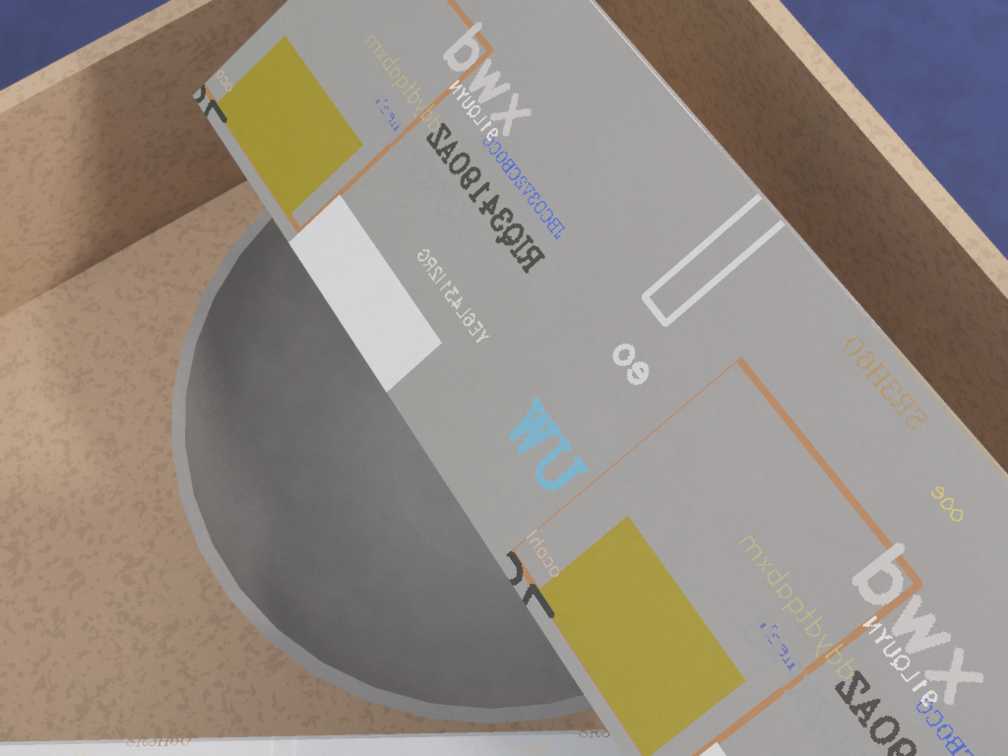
- What's the distance from my viewpoint to the surface at (192, 359)?
[A] 33.4 centimetres
[B] 55.8 centimetres
[C] 20.0 centimetres
- A
- What depth does the camera see the surface at (343, 715) at?
[A] 18.6 centimetres
[B] 34.7 centimetres
- B
- Which one is closer to the lens, the surface at (23, 589) or the surface at (406, 112), in this image?
[A] the surface at (406, 112)
[B] the surface at (23, 589)
- A
- Is the surface at (272, 733) less than 50 centimetres out from the lens?
[A] Yes
[B] No
- A
- Estimate how far from the lens the surface at (777, 191) is.
[A] 37.5 centimetres
[B] 18.5 centimetres
- A
